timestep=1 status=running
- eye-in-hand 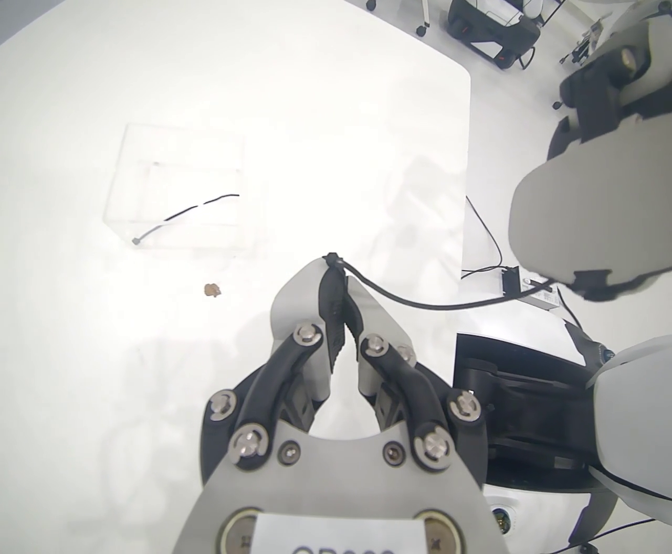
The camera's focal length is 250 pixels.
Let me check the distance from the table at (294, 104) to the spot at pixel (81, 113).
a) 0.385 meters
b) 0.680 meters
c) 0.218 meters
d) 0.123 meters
c) 0.218 meters
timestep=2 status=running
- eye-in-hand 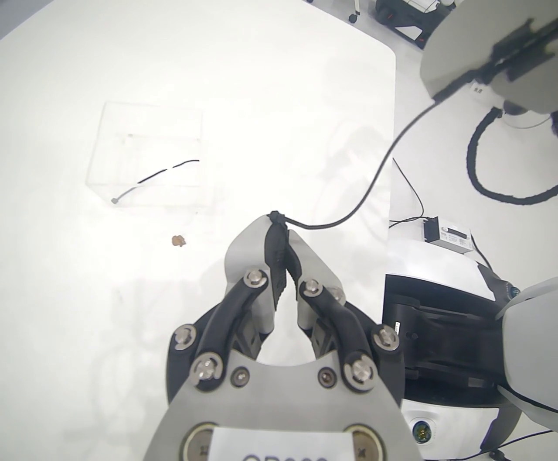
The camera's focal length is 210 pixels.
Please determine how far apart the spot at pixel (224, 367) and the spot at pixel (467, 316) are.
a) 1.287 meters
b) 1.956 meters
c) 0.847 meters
c) 0.847 meters
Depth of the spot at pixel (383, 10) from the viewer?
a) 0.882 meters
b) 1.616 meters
b) 1.616 meters
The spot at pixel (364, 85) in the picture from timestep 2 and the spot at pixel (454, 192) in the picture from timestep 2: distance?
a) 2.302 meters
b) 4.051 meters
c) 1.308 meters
c) 1.308 meters
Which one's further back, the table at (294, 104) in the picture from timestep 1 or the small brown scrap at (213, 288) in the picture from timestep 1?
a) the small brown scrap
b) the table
b) the table
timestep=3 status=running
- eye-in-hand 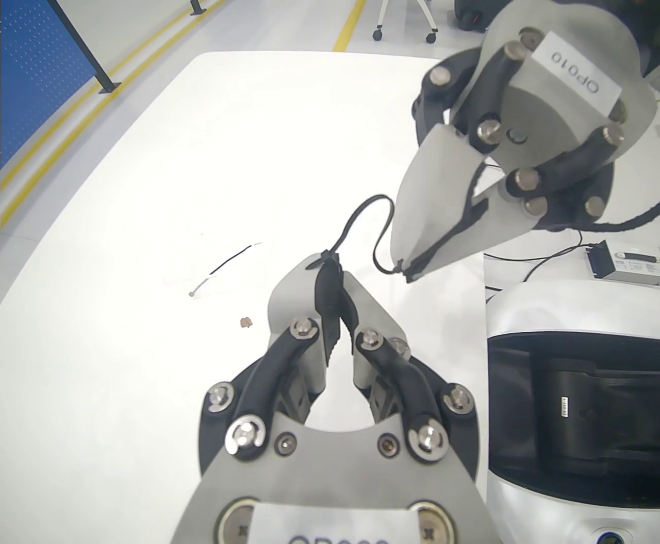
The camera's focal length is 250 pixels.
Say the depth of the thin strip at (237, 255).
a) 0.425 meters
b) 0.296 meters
b) 0.296 meters
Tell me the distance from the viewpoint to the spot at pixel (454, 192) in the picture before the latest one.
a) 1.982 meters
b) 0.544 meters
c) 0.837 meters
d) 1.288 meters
d) 1.288 meters
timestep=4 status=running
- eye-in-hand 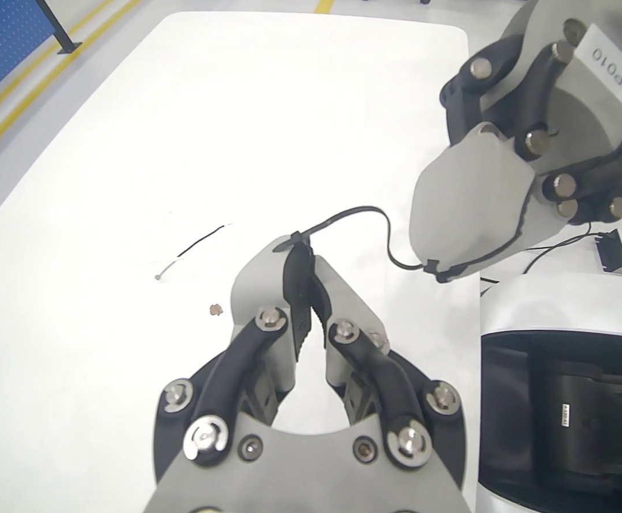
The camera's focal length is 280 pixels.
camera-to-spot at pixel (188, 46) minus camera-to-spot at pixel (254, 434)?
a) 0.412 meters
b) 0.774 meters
a) 0.412 meters
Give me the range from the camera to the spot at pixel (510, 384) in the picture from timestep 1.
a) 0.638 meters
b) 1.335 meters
a) 0.638 meters
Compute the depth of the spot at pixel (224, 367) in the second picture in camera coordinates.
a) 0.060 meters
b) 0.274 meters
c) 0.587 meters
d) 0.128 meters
a) 0.060 meters
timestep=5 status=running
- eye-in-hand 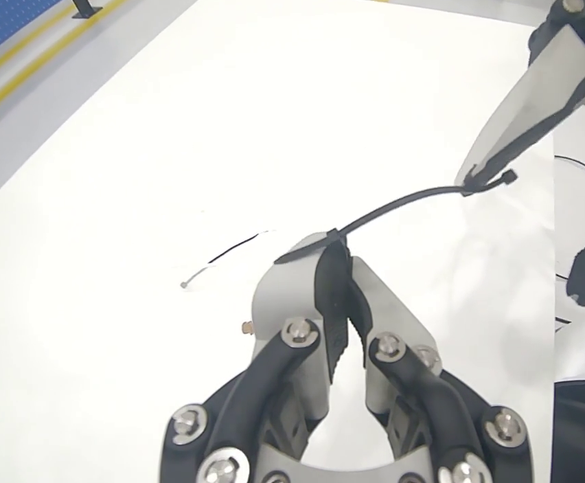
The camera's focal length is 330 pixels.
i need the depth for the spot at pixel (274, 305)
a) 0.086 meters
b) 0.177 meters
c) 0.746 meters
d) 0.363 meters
a) 0.086 meters
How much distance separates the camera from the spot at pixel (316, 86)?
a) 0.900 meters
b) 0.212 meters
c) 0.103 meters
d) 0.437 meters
d) 0.437 meters
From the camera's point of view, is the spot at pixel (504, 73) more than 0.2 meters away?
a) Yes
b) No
a) Yes
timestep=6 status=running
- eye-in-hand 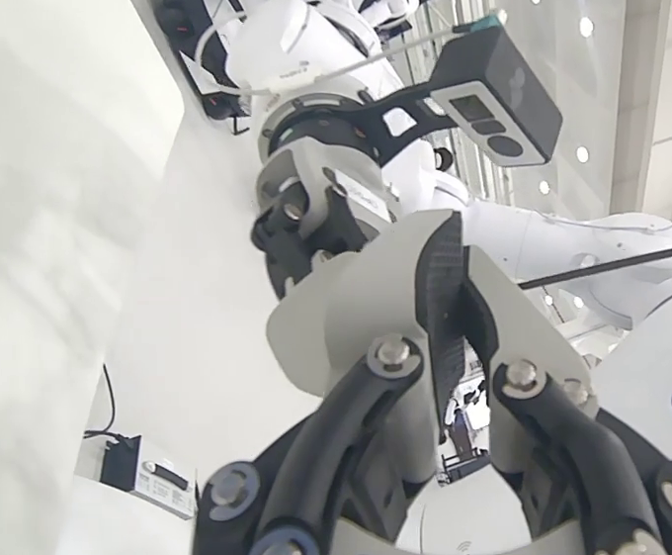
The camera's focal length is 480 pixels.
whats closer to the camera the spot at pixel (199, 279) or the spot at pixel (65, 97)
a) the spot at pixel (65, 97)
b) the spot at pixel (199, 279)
a) the spot at pixel (65, 97)
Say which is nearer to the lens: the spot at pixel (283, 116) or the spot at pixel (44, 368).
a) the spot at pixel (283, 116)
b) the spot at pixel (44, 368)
a) the spot at pixel (283, 116)
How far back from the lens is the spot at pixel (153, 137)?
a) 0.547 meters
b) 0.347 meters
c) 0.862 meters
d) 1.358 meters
a) 0.547 meters
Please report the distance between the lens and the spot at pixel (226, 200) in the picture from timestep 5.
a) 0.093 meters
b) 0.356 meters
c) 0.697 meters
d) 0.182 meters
b) 0.356 meters
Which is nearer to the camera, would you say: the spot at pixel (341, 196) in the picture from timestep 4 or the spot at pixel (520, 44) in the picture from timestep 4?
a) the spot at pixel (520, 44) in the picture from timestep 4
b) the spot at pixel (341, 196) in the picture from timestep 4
a) the spot at pixel (520, 44) in the picture from timestep 4
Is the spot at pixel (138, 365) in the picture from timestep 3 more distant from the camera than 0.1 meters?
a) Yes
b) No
a) Yes
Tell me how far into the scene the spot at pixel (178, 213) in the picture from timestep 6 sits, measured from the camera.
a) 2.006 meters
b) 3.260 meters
a) 2.006 meters
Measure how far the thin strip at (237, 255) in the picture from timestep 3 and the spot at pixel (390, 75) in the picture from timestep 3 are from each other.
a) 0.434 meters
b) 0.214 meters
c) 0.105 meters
a) 0.434 meters
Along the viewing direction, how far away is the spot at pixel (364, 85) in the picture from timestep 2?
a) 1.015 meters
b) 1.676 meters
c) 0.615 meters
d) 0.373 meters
d) 0.373 meters
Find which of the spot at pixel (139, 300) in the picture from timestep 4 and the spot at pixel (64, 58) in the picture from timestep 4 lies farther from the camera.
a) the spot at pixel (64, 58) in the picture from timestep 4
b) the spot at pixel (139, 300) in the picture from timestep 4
a) the spot at pixel (64, 58) in the picture from timestep 4
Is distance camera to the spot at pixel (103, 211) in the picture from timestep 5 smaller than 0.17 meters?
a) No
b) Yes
a) No
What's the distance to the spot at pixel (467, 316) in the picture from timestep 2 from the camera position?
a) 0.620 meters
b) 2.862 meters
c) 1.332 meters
a) 0.620 meters
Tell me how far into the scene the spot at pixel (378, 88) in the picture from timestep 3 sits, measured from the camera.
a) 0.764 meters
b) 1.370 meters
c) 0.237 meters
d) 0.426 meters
d) 0.426 meters
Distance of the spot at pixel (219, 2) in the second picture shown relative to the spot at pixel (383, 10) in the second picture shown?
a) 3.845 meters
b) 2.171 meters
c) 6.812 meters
b) 2.171 meters
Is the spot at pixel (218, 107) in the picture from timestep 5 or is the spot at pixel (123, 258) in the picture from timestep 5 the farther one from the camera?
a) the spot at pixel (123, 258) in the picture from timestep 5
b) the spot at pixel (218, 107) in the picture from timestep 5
b) the spot at pixel (218, 107) in the picture from timestep 5
